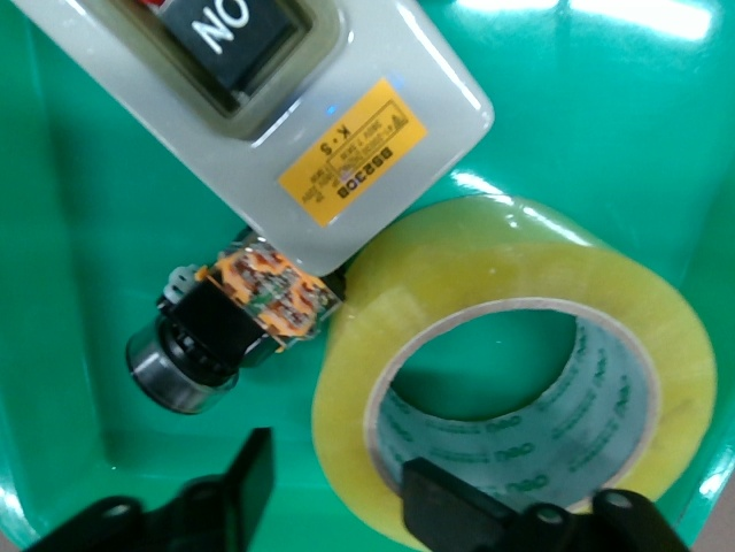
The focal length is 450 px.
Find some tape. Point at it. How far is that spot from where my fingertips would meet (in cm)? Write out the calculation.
Where the fingertips would meet: pixel (343, 449), depth ≈ 16.4 cm
Tape: pixel (505, 380), depth ≈ 17.3 cm
Forward = object depth − fingertip depth = 17.3 − 16.4 = 0.9 cm
Right of the fingertips ≈ 6.3 cm
Down from the fingertips ≈ -2.4 cm
Straight-line distance = √(forward² + right² + down²) = √(0.9² + 6.3² + (-2.4)²) = 6.8 cm
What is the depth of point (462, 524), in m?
0.093
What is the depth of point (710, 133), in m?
0.137
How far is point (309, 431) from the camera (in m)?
0.183
